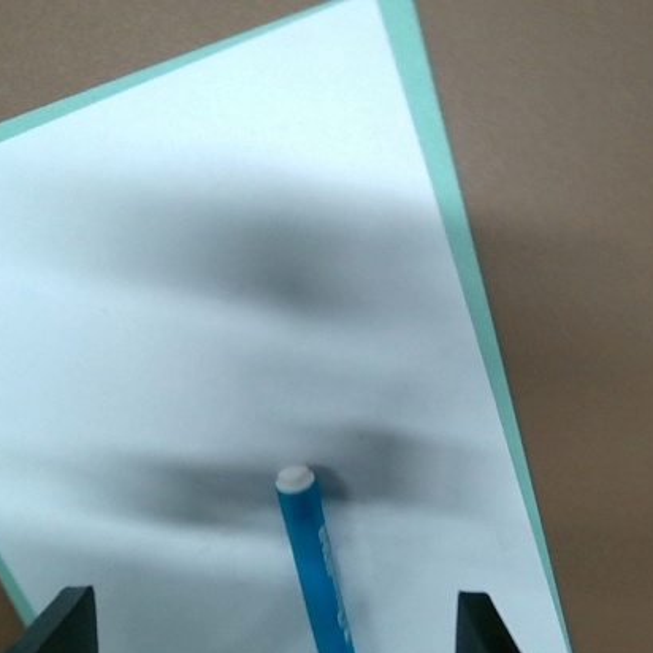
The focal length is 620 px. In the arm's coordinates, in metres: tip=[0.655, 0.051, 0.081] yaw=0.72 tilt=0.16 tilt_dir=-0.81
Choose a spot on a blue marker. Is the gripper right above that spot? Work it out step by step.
Blue marker: pixel (298, 495)
Spot straight below the gripper: (290, 489)
Error right in the image ≈ 0.004 m
Error up in the image ≈ -0.002 m
Image right, in the arm's axes = (cos(yaw), sin(yaw)) = (cos(0.72), sin(0.72)) = (0.752, 0.659)
Image up, in the arm's axes = (-sin(yaw), cos(yaw)) = (-0.659, 0.752)
Move = error right · image right + error up · image up = 0.004 · (0.752, 0.659) + (-0.002) · (-0.659, 0.752) = (0.004, 0.001) m
Target = tip + move = (0.655, 0.051) + (0.004, 0.001) = (0.659, 0.052) m
Length of the move = √(0.004² + 0.001²) = 0.004 m
Lined up (within 0.02 m)? 0.004 < 0.02, so yes
